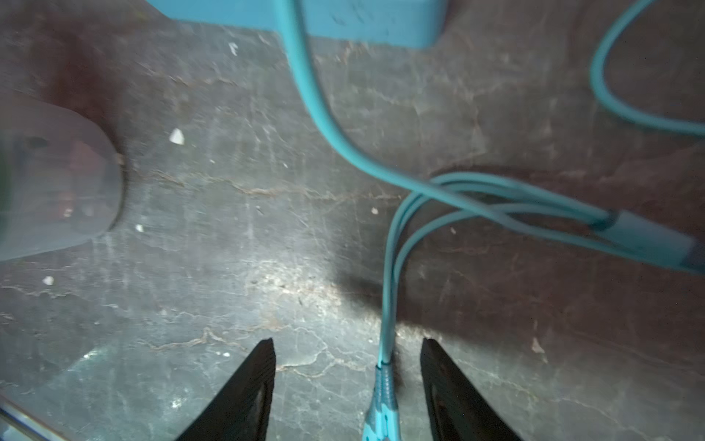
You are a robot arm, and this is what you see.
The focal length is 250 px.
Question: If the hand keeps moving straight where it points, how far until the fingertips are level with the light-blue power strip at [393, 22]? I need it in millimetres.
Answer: About 61 mm, forward only.

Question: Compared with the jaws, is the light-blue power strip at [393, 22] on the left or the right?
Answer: Right, judging by the image.

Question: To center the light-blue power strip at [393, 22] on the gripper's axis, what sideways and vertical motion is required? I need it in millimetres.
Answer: You'd move 17 mm to the right and 109 mm up.

